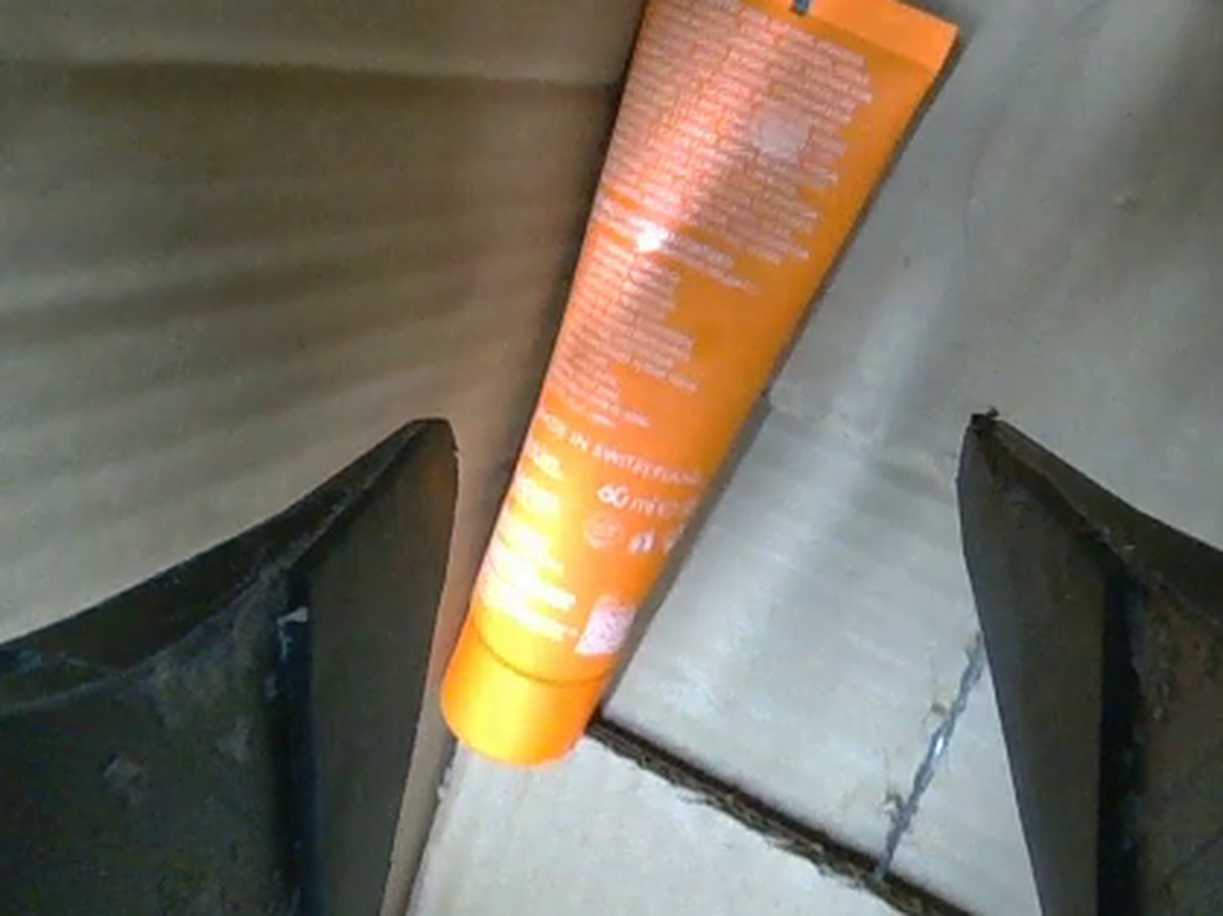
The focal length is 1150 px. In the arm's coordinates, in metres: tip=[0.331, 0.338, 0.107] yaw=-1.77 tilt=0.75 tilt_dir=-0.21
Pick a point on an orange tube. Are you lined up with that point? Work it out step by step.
Orange tube: at (780, 77)
Going straight down, the gripper lands at: (701, 365)
Offset right in the picture ~ 0.013 m
Offset up in the picture ~ 0.050 m
Picture right, in the arm's axes = (cos(yaw), sin(yaw)) = (cos(-1.77), sin(-1.77)) = (-0.198, -0.980)
Picture up, in the arm's axes = (-sin(yaw), cos(yaw)) = (0.980, -0.198)
Move = offset right * picture right + offset up * picture up = 0.013 * (-0.198, -0.980) + 0.050 * (0.980, -0.198) = (0.046, -0.023) m
New position = tip + move = (0.331, 0.338) + (0.046, -0.023) = (0.377, 0.315) m
Distance to move = sqrt(0.046**2 + (-0.023)**2) = 0.051 m
Lined up (within 0.02 m)? 0.051 >= 0.02, so no
